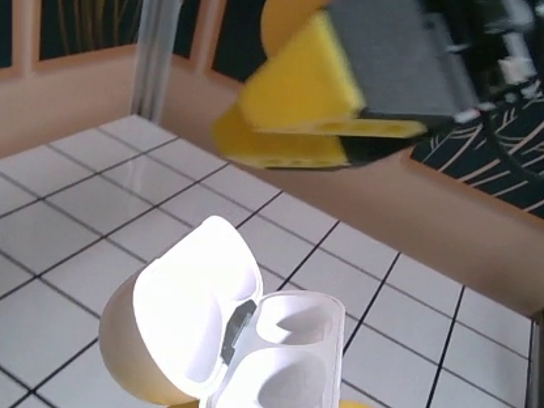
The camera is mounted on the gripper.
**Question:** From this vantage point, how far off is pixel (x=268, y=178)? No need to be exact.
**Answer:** 881 mm.

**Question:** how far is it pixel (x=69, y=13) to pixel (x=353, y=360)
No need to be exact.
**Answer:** 571 mm.

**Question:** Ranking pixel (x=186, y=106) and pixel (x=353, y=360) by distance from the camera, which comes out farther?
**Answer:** Pixel (x=186, y=106).

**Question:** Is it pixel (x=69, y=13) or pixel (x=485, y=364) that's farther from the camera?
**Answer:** Pixel (x=69, y=13).

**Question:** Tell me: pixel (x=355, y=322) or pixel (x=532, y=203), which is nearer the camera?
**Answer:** Pixel (x=355, y=322).

